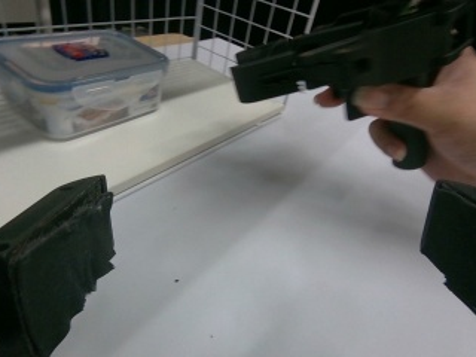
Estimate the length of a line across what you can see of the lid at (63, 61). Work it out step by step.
Physical size ≈ 12.5 cm
Endpoints: (0, 66), (163, 55)
Apparent size = √((163 − 0)² + (66 − 55)²) = 163 px
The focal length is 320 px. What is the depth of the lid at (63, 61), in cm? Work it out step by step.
Depth = focal length × physical size / apparent size = 320 × 12.5 / 163 = 24.5 cm
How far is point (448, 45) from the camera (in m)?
0.171
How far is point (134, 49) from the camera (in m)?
0.291
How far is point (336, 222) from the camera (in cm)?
26.7
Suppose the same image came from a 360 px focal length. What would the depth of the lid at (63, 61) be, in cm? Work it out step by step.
Depth = focal length × physical size / apparent size = 360 × 12.5 / 163 = 27.6 cm
